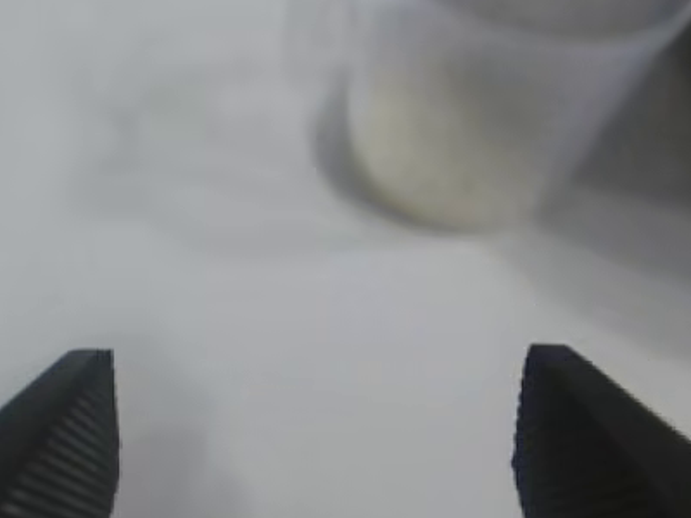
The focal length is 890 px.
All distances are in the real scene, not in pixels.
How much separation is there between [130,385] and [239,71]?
0.114 metres

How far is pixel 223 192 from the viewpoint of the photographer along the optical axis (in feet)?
0.782

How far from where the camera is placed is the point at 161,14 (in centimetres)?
28.3

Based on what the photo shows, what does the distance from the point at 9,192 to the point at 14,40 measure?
0.063m

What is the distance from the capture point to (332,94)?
0.883 feet

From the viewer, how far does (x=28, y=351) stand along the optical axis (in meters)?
0.199

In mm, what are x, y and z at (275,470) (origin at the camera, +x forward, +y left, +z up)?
(189, 15, -44)

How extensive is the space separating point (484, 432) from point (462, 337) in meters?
0.023

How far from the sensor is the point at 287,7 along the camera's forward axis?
0.292m

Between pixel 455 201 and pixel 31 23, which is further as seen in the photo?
pixel 31 23

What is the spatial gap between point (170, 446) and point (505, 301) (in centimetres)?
8.6

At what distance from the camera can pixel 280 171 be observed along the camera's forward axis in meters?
0.246

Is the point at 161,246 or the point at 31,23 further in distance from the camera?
the point at 31,23

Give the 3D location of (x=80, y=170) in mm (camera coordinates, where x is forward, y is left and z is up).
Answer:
(238, 71, 24)

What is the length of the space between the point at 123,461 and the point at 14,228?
0.071 meters

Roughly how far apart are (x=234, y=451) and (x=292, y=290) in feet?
0.143

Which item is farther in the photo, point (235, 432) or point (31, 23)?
point (31, 23)

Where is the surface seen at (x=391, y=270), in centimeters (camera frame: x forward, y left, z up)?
(22.3, -1.1, -0.3)

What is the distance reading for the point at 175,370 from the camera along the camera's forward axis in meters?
0.201

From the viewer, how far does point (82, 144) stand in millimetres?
245

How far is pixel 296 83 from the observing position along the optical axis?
0.889 ft
